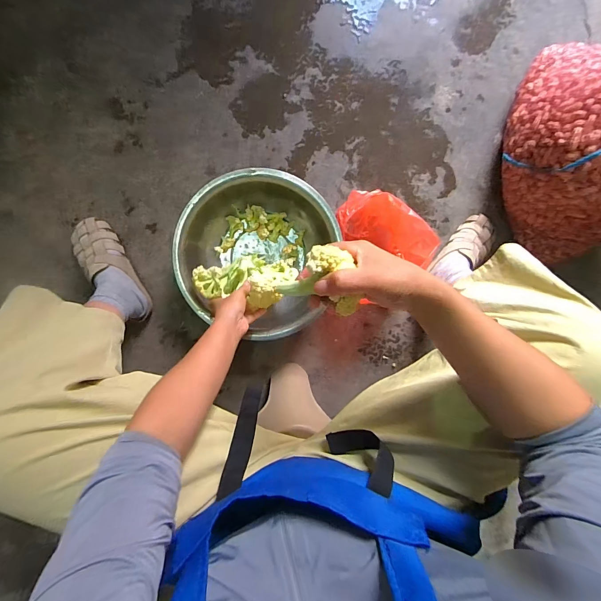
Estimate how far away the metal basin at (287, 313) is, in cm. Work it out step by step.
Edge pixels: (257, 167), (257, 341)
Actual size ≈ 38.5 cm
Size in pixels = 341 - 167 = 174 px
Focal length ≈ 310 px
Depth = focal length · actual size / size in pixels = 310 · 38.5 / 174 = 68.6 cm
